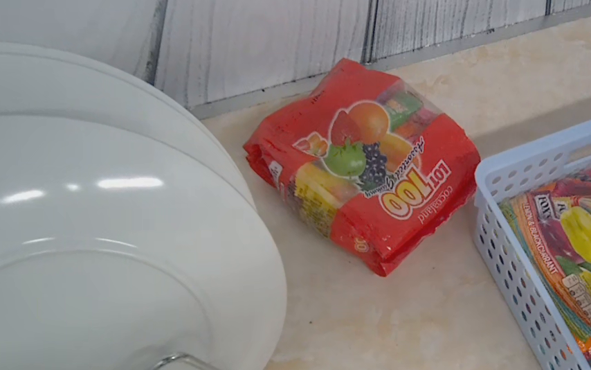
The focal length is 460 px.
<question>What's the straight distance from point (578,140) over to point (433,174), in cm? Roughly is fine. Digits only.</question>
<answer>12</answer>
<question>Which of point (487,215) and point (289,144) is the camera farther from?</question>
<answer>point (289,144)</answer>
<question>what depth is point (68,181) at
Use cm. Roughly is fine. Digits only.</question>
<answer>23</answer>
